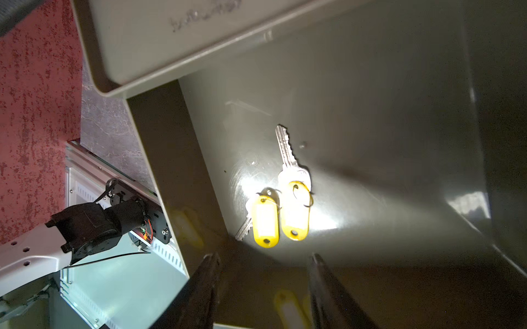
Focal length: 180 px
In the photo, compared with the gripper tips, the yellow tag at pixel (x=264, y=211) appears higher.
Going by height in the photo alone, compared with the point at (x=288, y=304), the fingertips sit higher.
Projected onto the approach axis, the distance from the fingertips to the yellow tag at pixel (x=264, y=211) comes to 0.061 metres.
